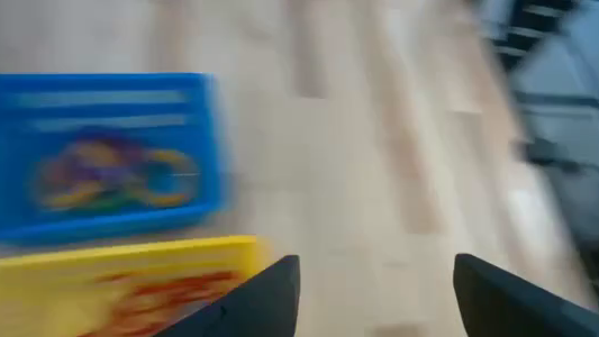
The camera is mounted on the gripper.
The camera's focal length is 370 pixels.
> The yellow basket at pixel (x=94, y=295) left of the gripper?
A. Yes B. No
A
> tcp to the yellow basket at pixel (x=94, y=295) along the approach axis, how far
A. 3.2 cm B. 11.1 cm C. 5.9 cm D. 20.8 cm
B
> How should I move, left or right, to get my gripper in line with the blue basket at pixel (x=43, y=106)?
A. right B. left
B
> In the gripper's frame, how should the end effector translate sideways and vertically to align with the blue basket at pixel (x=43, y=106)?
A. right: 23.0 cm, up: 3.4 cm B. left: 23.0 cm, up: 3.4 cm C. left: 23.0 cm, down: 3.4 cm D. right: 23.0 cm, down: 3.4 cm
B
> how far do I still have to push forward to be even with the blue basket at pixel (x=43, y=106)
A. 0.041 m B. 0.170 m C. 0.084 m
B
